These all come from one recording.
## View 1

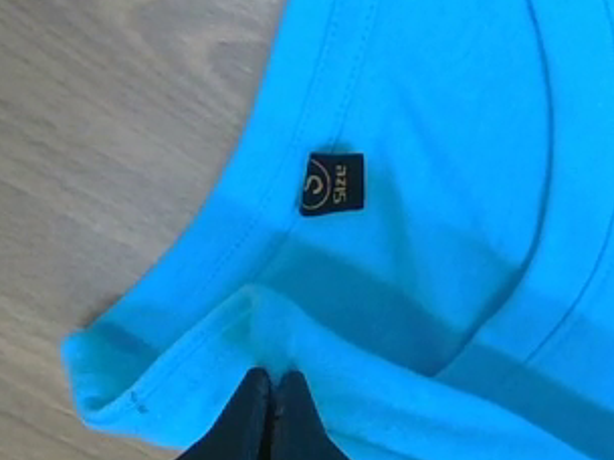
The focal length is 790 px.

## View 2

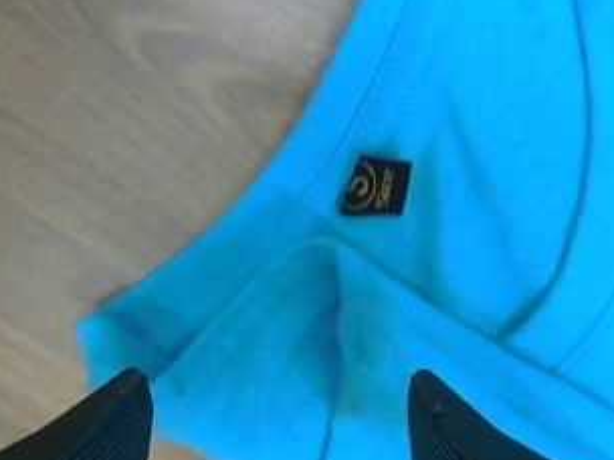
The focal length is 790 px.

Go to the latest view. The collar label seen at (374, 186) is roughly 1.6 centimetres across.
